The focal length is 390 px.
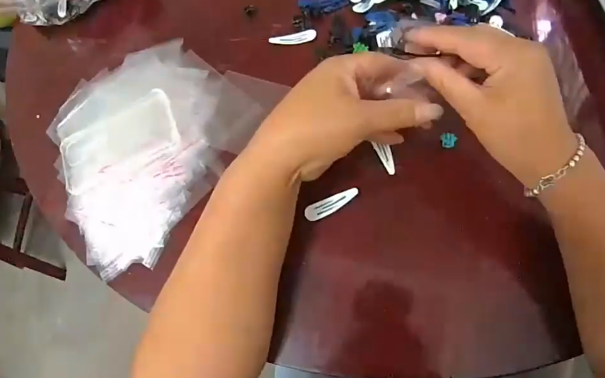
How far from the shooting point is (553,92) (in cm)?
19.8

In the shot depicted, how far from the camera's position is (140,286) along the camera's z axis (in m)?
0.336

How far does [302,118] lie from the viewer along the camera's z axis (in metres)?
0.248

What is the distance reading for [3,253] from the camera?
138.0cm

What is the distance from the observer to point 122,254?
0.345 m

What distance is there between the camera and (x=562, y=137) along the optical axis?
0.199m

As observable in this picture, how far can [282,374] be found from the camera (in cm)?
51.9

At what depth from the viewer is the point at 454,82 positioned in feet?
0.746
